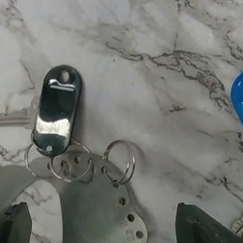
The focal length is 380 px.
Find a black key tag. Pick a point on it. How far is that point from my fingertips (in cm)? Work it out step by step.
Where the fingertips would meet: at (100, 213), depth ≈ 14.9 cm
Black key tag: at (57, 108), depth ≈ 19.9 cm
Ahead = object depth − fingertip depth = 19.9 − 14.9 = 5.0 cm
Right of the fingertips ≈ -2.5 cm
Down from the fingertips ≈ -4.9 cm
Distance = √(ahead² + right² + down²) = √(5.0² + (-2.5)² + (-4.9)²) = 7.4 cm
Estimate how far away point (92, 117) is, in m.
0.201
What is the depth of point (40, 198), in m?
0.229
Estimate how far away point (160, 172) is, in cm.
19.2
